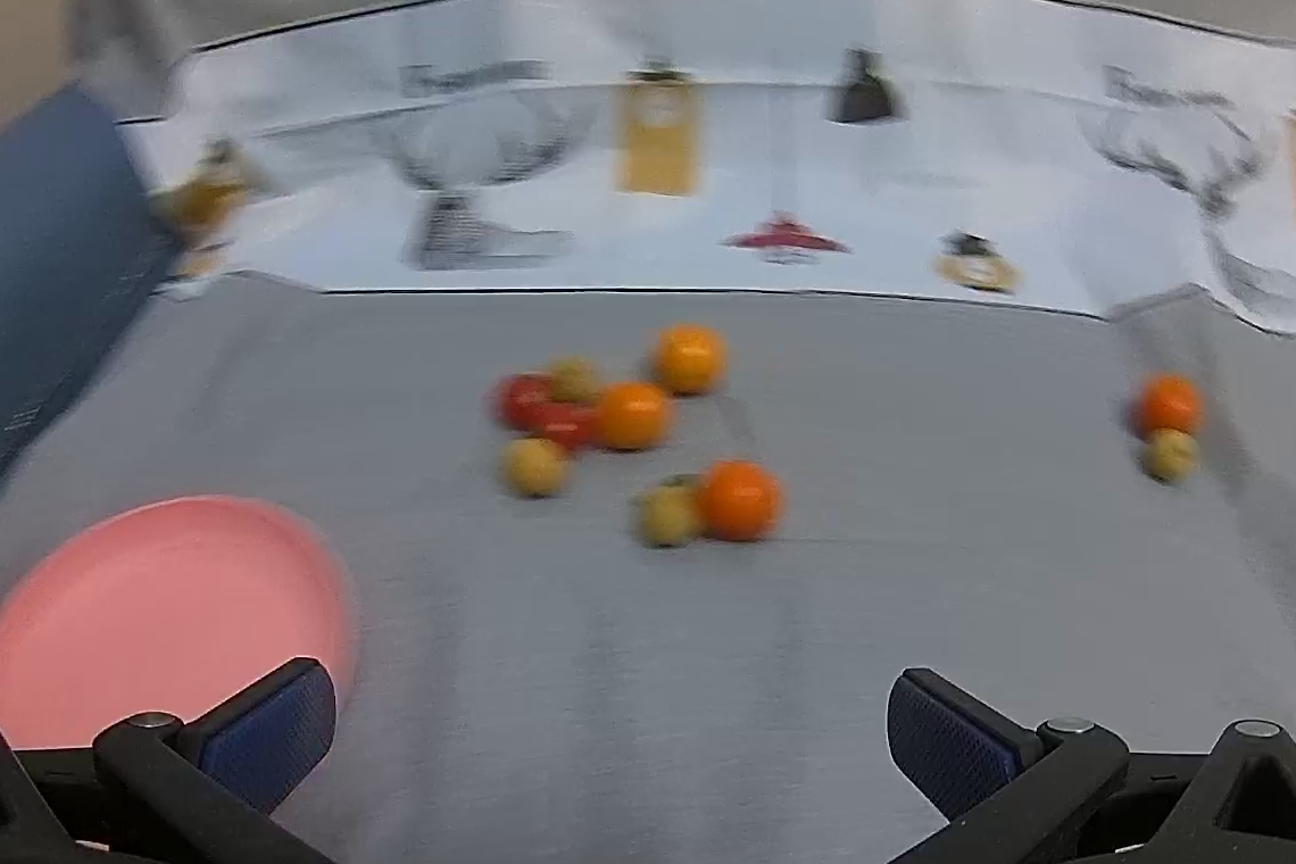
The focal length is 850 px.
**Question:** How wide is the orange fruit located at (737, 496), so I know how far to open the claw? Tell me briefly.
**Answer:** In reality, the orange fruit located at (737, 496) is 0.038 m wide.

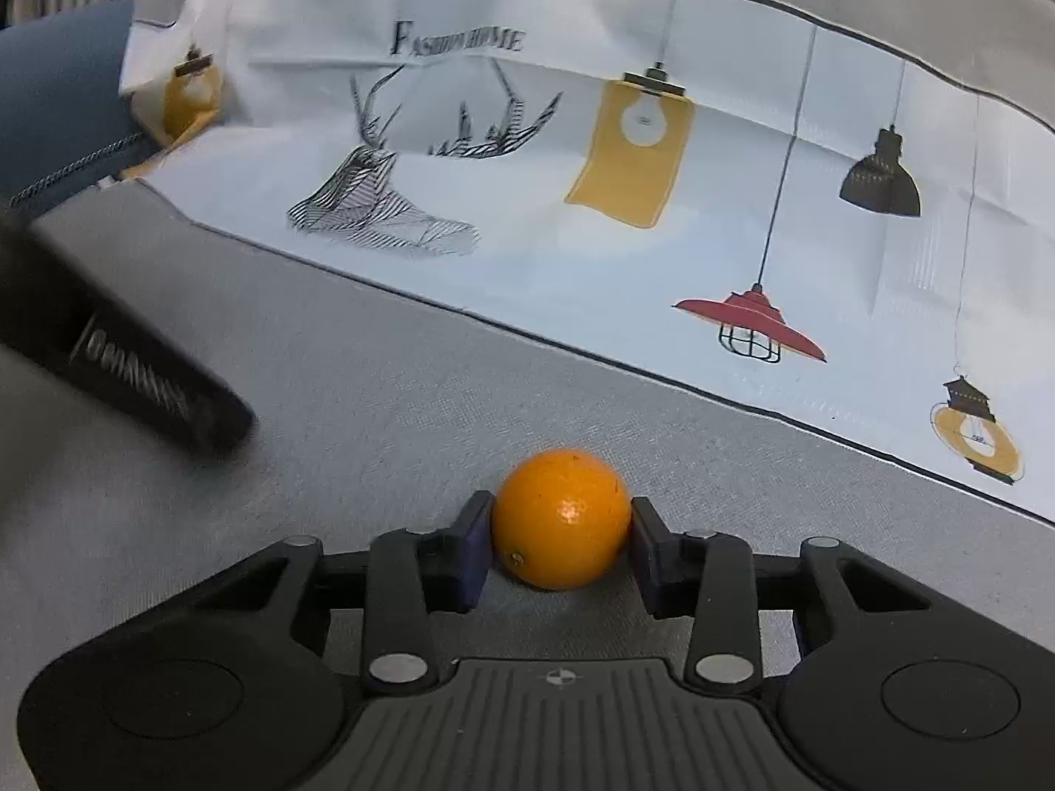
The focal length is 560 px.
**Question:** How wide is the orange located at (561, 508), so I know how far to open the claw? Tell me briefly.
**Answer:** In reality, the orange located at (561, 508) is 0.033 m wide.

